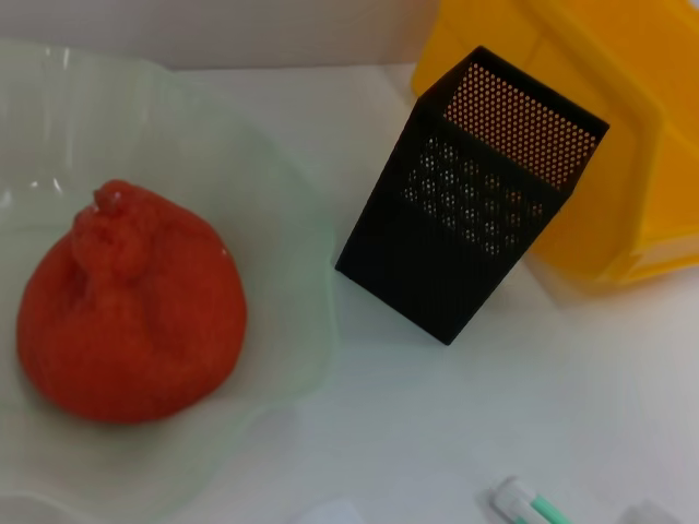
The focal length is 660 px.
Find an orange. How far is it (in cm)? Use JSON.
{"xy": [126, 317], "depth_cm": 22.7}
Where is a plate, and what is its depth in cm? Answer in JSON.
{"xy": [296, 274], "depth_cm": 29.6}
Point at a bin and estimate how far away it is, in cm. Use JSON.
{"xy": [644, 131], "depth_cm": 31.9}
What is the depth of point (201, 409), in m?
0.26
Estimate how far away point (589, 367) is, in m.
0.38
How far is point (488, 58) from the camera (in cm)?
32.8
